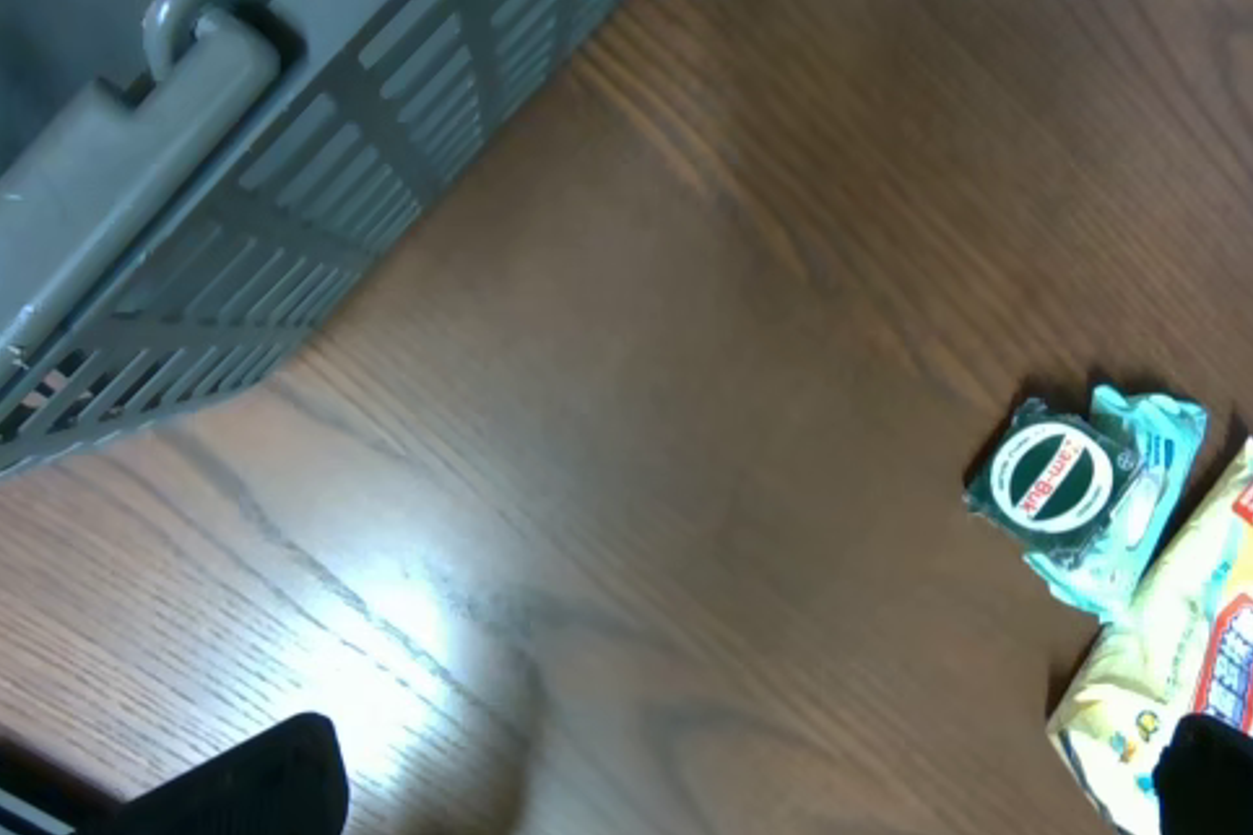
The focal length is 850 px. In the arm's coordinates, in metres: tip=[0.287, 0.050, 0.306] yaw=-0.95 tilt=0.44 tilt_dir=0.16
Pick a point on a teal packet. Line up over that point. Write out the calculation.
Teal packet: pixel (1150, 422)
Where the gripper would land: (603, 493)
Offset right in the picture ~ 0.268 m
Offset up in the picture ~ 0.038 m
Picture right, in the arm's axes = (cos(yaw), sin(yaw)) = (cos(-0.95), sin(-0.95)) = (0.582, -0.813)
Picture up, in the arm's axes = (-sin(yaw), cos(yaw)) = (0.813, 0.582)
Move = offset right * picture right + offset up * picture up = 0.268 * (0.582, -0.813) + 0.038 * (0.813, 0.582) = (0.187, -0.196) m
Goal = tip + move = (0.287, 0.050) + (0.187, -0.196) = (0.474, -0.146) m
Distance to move = sqrt(0.187**2 + (-0.196)**2) = 0.271 m
Lined up before moving (within 0.02 m)? 0.271 >= 0.02, so no
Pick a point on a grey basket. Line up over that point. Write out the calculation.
Grey basket: pixel (141, 334)
Where the gripper would land: (603, 493)
Offset right in the picture ~ -0.116 m
Offset up in the picture ~ 0.056 m
Picture right, in the arm's axes = (cos(yaw), sin(yaw)) = (cos(-0.95), sin(-0.95)) = (0.582, -0.813)
Picture up, in the arm's axes = (-sin(yaw), cos(yaw)) = (0.813, 0.582)
Move = offset right * picture right + offset up * picture up = -0.116 * (0.582, -0.813) + 0.056 * (0.813, 0.582) = (-0.022, 0.127) m
Goal = tip + move = (0.287, 0.050) + (-0.022, 0.127) = (0.265, 0.177) m
Distance to move = sqrt((-0.022)**2 + 0.127**2) = 0.129 m
Lined up before moving (within 0.02 m)? 0.129 >= 0.02, so no
